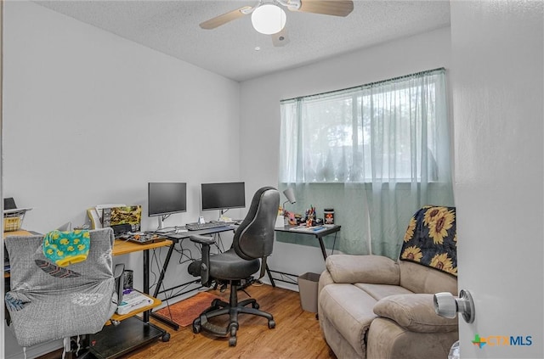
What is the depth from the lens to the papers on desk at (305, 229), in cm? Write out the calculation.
Edge pixels: (288, 229), (326, 228)
Physical size across the view ≈ 38.6 cm
Size in pixels = √((326 - 288)² + (229 - 228)²) = 38 px
Focal length ≈ 290 px
Depth = focal length · physical size / size in pixels = 290 · 38.6 / 38 = 294.6 cm
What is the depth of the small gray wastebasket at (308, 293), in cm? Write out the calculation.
Edge pixels: (309, 272), (307, 312)
Physical size across the view ≈ 38.3 cm
Size in pixels = √((309 - 307)² + (312 - 272)²) = 40 px
Depth = focal length · physical size / size in pixels = 290 · 38.3 / 40 = 277.7 cm
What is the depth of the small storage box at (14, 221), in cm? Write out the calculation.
Edge pixels: (3, 220), (23, 220)
Physical size across the view ≈ 12.8 cm
Size in pixels = 23 - 3 = 20 px
Depth = focal length · physical size / size in pixels = 290 · 12.8 / 20 = 185.6 cm
